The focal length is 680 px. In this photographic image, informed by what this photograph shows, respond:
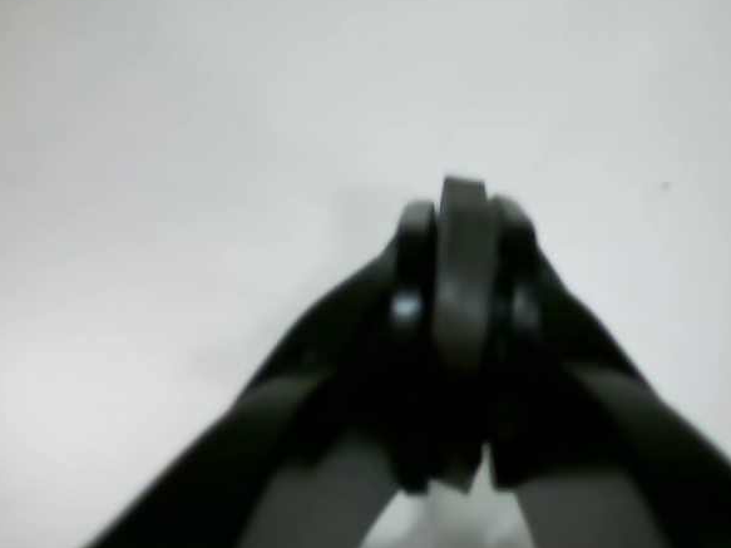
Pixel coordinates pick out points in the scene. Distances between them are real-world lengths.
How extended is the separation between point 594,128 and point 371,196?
0.121 meters

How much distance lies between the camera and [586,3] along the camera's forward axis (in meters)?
0.346

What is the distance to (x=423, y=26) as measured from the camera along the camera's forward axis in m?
0.372

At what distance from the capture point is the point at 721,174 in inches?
12.29

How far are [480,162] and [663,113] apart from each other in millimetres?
94

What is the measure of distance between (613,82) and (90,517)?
0.363 m

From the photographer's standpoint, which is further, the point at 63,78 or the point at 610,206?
the point at 63,78

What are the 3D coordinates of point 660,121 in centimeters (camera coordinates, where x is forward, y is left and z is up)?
(32.5, -14.7, 7.6)

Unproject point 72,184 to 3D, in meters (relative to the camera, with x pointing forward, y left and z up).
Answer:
(0.438, 0.174, 0.053)

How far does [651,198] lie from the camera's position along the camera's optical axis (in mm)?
322

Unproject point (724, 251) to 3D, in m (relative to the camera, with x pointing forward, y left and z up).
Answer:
(0.307, -0.171, 0.011)

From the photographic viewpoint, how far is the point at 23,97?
0.460 meters

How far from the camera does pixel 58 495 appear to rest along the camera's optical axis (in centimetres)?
39.9

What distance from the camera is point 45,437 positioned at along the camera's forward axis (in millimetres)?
410

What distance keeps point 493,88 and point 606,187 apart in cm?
7.9

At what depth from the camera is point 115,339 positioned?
0.408 meters

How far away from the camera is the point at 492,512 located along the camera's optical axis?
1.064 feet

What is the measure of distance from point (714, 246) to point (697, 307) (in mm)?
31

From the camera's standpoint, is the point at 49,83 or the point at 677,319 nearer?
the point at 677,319

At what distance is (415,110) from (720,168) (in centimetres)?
15.8
